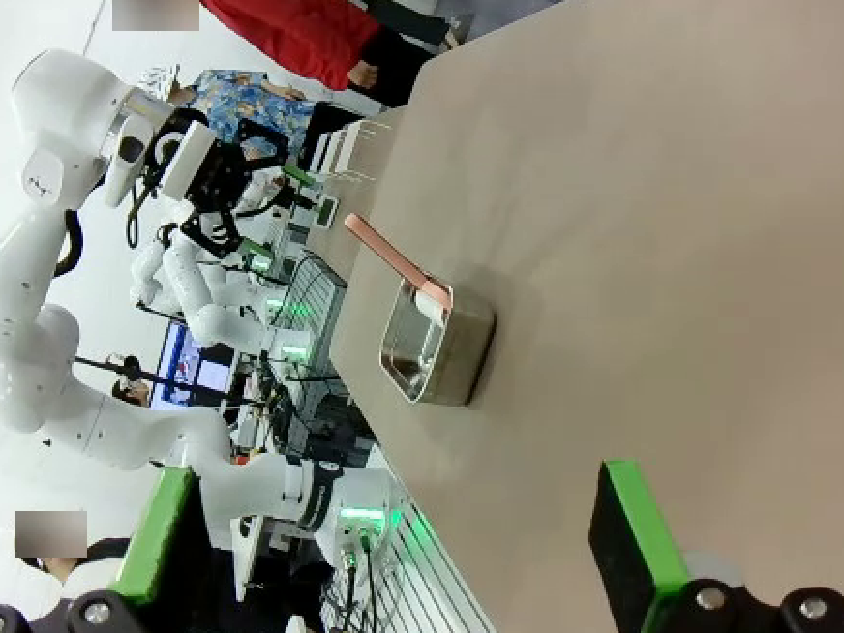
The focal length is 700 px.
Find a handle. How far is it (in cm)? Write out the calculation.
Location: (355, 223)
Edge pixels: (346, 216), (450, 307)
Apparent span = sqrt((450 - 346)^2 + (307 - 216)^2) = 138 px
True span ≈ 14.7 cm
Depth = focal length * true span / apparent span = 700 * 14.7 / 138 = 74.6 cm
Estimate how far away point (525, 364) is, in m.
0.63
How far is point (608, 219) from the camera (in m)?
0.56
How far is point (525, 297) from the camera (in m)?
0.66
